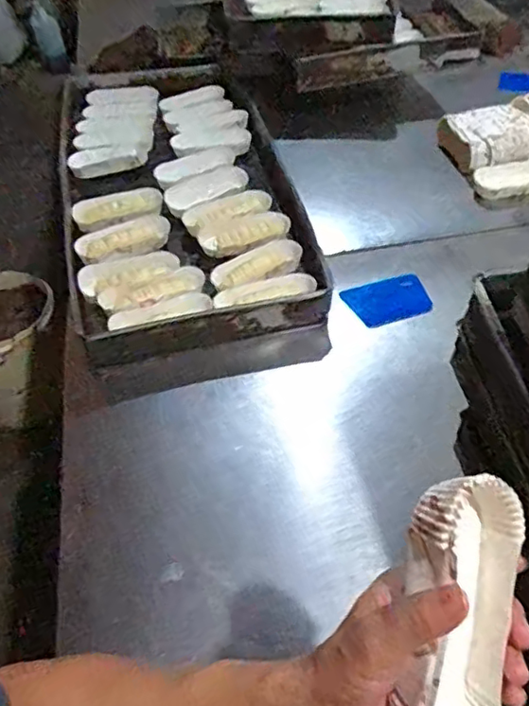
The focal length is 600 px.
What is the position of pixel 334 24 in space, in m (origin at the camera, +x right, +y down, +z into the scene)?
(0.153, -0.722, 1.293)

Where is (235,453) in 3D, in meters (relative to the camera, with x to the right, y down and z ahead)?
(-0.037, 0.129, 0.781)

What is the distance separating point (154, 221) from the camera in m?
1.086

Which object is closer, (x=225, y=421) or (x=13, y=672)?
(x=13, y=672)

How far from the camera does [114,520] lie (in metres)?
0.735

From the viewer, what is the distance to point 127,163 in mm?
1232

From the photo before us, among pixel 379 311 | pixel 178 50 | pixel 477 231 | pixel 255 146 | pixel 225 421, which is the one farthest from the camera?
pixel 178 50

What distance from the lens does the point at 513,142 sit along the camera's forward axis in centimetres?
113.9

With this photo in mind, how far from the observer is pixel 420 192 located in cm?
116.2

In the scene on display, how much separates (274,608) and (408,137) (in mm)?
1002

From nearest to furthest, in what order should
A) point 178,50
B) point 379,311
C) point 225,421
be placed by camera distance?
1. point 225,421
2. point 379,311
3. point 178,50

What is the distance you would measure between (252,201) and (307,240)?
6.43 inches

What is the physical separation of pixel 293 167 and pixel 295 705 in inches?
42.40

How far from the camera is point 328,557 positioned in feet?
2.269

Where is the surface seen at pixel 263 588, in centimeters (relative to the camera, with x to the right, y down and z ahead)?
(-0.1, 25.6, 66.7)

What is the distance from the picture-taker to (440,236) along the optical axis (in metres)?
1.083

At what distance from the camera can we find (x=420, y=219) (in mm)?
1117

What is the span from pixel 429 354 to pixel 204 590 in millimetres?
445

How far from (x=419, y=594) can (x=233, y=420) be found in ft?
1.655

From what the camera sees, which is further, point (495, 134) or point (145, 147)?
point (145, 147)

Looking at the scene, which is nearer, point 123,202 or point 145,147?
point 123,202

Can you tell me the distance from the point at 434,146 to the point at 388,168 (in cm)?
10.7

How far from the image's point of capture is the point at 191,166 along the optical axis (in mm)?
1199
